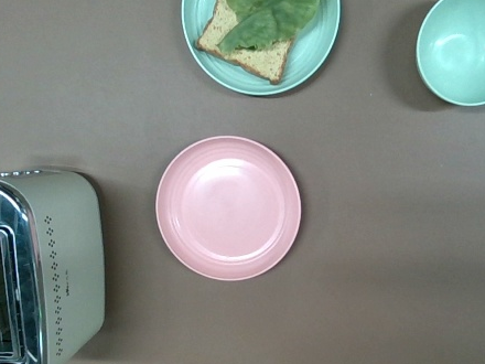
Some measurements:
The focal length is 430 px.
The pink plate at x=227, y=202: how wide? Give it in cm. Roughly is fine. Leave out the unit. 20
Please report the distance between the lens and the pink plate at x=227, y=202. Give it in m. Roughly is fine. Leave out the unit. 0.60
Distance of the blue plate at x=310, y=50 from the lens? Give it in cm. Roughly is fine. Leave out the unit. 55
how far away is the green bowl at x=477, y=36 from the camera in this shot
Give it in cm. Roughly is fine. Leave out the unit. 54
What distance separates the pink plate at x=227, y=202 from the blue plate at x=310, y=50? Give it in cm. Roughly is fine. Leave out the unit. 23
